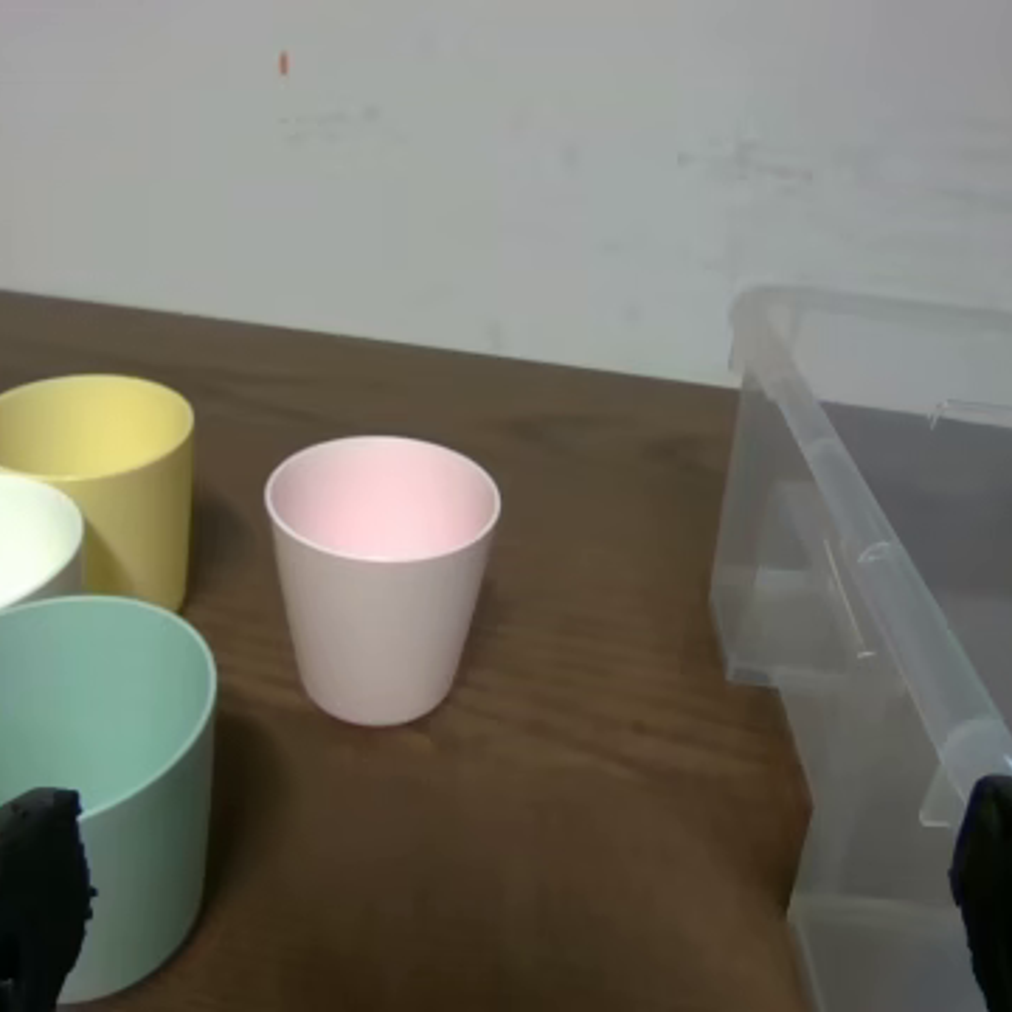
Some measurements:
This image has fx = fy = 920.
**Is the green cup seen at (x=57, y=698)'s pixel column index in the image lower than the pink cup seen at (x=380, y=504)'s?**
yes

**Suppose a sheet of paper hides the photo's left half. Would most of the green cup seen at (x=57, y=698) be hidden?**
yes

